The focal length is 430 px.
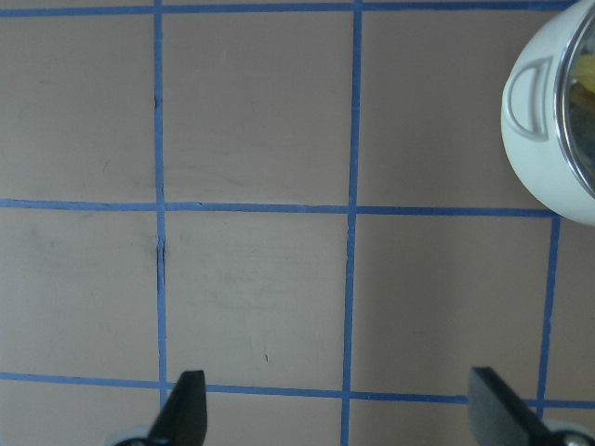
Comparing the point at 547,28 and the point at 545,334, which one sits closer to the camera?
the point at 547,28

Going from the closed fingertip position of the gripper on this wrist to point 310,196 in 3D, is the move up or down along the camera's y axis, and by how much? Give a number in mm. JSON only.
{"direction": "up", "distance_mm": 90}

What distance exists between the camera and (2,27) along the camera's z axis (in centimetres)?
53.2

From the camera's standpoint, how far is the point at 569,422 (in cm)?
52.9

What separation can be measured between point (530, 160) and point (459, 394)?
299mm

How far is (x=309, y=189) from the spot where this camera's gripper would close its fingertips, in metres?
0.377

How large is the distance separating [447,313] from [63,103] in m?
0.543

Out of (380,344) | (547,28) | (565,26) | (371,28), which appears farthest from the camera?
(380,344)

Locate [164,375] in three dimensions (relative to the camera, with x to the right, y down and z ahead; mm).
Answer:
(-180, 202, 564)

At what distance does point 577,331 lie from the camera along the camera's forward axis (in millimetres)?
517

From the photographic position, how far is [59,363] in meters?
0.574

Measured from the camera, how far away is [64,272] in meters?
0.560

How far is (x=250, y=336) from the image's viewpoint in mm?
549

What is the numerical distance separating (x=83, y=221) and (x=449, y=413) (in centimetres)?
52.5

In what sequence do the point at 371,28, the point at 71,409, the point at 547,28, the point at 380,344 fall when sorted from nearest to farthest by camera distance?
1. the point at 547,28
2. the point at 371,28
3. the point at 380,344
4. the point at 71,409

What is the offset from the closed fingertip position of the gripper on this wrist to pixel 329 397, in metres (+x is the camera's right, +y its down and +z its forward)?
(0.024, 0.165, 0.389)

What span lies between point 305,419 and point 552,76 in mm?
473

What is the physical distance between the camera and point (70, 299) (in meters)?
0.563

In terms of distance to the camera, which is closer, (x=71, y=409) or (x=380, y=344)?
(x=380, y=344)

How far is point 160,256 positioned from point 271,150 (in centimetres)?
19.6

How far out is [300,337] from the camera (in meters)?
0.544

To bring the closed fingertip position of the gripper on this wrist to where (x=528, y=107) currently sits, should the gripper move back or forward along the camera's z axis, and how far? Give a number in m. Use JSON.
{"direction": "forward", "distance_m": 0.231}

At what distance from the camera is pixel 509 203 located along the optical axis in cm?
50.8

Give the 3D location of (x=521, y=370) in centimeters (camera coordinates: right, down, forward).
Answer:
(27.0, 18.2, 52.7)

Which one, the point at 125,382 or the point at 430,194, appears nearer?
the point at 430,194

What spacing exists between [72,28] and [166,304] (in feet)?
1.187

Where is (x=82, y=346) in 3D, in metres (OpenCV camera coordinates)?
(-0.290, 0.164, 0.568)
